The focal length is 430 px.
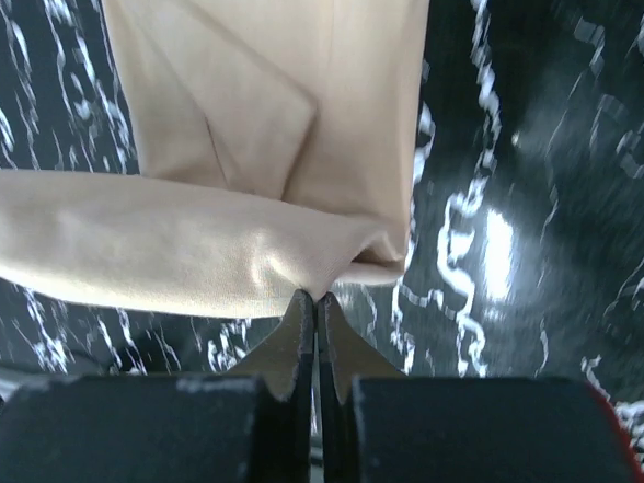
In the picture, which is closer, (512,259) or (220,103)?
(512,259)

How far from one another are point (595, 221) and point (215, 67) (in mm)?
264

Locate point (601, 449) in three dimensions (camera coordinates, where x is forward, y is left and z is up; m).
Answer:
(0.031, -0.020, -0.015)

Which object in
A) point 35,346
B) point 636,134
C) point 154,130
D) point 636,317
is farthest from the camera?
point 35,346

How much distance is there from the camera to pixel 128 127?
13.92 inches

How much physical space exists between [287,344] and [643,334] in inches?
10.77

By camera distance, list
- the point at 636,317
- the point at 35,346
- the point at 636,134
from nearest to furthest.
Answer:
the point at 636,134 → the point at 636,317 → the point at 35,346

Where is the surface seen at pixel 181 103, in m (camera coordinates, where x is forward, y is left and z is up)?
(0.316, 0.104, 0.102)

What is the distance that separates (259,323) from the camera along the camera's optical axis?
1.240 ft

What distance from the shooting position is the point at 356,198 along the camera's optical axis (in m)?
0.292

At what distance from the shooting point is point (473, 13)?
0.240 meters

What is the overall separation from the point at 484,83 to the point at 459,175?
2.21 inches

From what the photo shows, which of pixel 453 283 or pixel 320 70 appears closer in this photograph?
pixel 320 70

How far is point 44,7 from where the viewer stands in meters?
0.341

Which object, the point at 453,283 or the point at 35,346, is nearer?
the point at 453,283

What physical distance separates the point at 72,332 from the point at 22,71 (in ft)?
0.910

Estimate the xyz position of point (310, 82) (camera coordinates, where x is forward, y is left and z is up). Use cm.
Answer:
(27.8, 0.7, 10.3)

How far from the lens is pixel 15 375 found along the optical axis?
564 millimetres

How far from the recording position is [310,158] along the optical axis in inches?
11.64

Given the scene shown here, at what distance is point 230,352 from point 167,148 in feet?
0.634

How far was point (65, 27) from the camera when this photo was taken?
0.341m

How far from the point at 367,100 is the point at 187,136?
0.141 meters

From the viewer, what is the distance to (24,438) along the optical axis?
3.1cm
